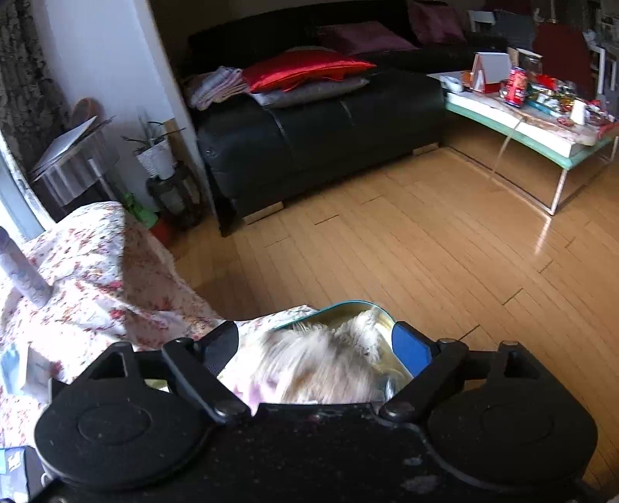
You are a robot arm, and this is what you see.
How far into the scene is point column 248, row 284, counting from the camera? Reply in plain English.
Along the camera's viewing axis, point column 248, row 284 is 0.849 m out.
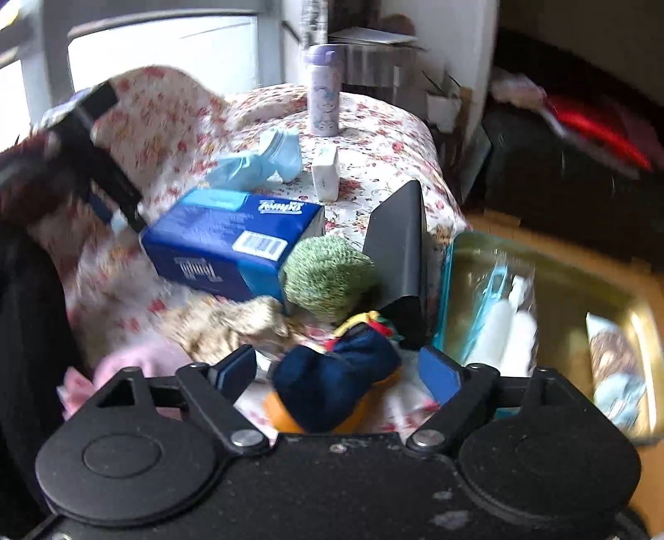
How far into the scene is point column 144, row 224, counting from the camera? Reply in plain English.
Along the camera's viewing axis, point column 144, row 224 is 0.294 m out.
